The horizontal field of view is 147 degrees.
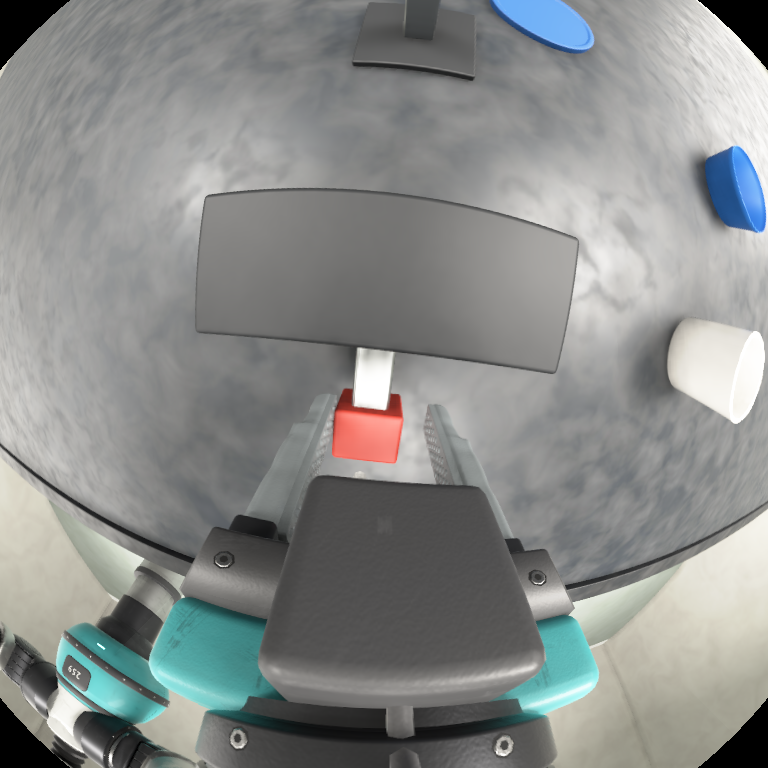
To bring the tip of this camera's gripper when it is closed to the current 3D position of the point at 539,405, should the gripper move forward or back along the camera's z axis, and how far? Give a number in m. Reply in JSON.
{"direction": "forward", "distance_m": 0.059}

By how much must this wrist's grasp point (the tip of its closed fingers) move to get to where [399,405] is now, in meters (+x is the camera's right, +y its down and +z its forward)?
(0.010, -0.004, -0.002)

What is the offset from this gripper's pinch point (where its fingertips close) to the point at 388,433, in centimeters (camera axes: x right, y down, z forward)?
(0.4, 0.9, -1.4)

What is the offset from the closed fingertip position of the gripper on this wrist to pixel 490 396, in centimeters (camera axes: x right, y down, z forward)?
(8.5, -0.6, 5.6)

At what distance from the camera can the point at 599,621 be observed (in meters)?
2.055

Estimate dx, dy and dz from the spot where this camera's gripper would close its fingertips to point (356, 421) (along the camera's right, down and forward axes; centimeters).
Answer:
(-1.2, 0.3, -1.6)

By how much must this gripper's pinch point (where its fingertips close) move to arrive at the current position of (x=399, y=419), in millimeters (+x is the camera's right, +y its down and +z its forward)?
(10, 2, -17)

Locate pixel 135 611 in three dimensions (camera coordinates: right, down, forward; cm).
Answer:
(-46.3, 42.4, 29.8)

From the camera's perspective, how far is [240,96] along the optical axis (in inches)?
5.65

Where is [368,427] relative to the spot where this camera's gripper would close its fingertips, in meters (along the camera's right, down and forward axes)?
(-0.006, 0.006, -0.015)

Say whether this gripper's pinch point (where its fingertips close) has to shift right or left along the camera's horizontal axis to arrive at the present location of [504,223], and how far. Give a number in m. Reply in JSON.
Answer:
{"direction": "right", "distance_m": 0.039}

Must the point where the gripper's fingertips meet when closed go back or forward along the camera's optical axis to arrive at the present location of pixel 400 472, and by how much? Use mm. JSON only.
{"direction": "forward", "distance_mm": 79}

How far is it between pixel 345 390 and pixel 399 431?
1.77 inches

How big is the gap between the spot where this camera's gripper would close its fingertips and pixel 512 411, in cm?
12.3

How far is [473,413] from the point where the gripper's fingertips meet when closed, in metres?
0.095

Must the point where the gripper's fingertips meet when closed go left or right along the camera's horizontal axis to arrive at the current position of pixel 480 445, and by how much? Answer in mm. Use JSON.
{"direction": "right", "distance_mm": 83}

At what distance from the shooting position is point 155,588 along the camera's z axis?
14.62 inches

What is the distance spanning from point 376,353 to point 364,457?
5.6 centimetres

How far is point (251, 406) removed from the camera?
229mm

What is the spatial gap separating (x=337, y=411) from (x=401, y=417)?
33mm
